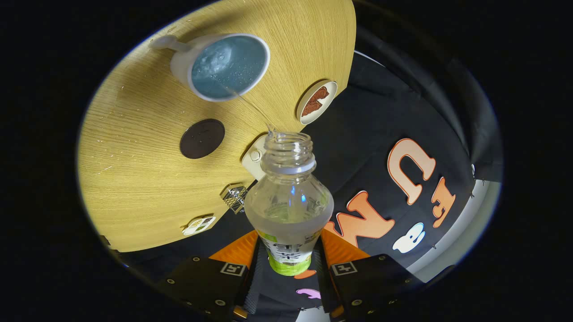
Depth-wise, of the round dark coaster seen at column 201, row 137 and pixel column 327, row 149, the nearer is the round dark coaster seen at column 201, row 137.
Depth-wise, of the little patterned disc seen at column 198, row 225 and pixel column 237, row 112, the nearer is pixel column 237, row 112.
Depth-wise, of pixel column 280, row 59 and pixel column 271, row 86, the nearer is pixel column 280, row 59.
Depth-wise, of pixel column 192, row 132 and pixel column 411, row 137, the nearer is pixel column 192, row 132.
